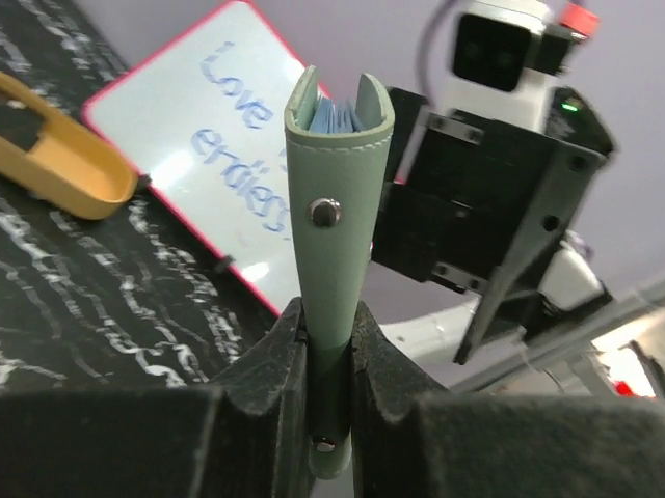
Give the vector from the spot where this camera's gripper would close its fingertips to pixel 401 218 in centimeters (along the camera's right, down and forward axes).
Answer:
(4.1, -3.7, 11.4)

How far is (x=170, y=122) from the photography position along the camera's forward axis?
620 mm

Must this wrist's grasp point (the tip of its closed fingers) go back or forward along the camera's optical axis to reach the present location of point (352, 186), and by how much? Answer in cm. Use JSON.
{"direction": "back", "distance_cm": 6.3}

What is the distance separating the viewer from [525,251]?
0.206 m

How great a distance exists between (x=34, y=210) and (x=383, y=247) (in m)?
0.401

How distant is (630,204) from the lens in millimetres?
700

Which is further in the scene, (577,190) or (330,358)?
(577,190)

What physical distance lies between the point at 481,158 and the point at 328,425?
0.588 ft

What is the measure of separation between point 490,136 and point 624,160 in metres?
0.575

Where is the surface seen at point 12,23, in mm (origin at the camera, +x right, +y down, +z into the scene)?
(-437, -309, 613)

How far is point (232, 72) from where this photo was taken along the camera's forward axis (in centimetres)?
65.3

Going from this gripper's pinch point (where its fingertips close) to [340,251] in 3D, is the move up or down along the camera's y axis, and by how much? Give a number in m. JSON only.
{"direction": "up", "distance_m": 0.019}

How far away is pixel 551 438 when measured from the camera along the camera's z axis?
0.031 metres

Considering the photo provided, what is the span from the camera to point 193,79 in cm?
63.3

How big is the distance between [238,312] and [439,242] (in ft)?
1.432

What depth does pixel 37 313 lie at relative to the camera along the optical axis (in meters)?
0.412

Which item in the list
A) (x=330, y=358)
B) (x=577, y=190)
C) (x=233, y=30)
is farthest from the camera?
(x=233, y=30)

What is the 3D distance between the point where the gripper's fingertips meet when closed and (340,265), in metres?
0.055

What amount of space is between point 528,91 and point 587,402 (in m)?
0.246

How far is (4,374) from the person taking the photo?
1.188 feet

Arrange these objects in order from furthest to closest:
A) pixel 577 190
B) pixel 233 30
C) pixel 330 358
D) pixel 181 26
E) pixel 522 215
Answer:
pixel 181 26
pixel 233 30
pixel 522 215
pixel 577 190
pixel 330 358

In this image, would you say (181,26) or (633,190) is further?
(181,26)

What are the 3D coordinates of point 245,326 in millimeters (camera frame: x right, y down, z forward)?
(-122, 109, 635)

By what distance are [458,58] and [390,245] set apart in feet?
0.361

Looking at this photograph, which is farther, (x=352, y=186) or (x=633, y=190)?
(x=633, y=190)

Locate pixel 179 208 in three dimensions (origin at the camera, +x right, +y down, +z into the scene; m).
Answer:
(-0.210, -0.056, 0.619)

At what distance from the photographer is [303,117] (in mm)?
94
